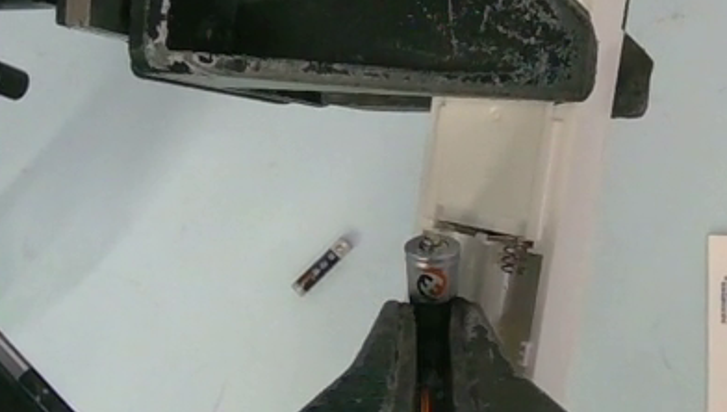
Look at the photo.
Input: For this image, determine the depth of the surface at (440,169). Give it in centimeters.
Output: 14.6cm.
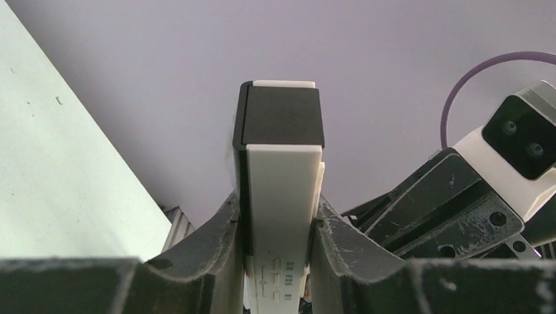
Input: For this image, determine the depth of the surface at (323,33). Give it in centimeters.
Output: 69.4cm.
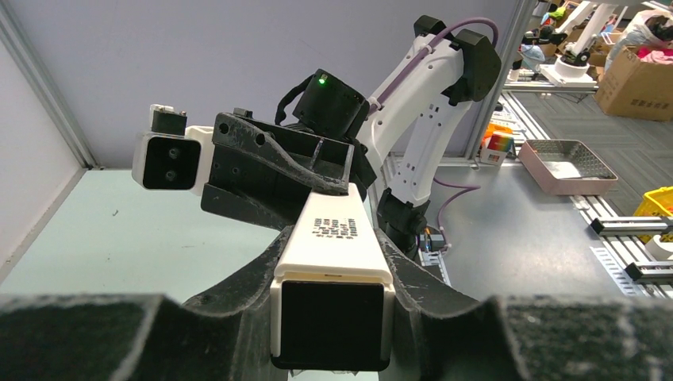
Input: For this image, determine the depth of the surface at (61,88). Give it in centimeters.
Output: 77.8cm.
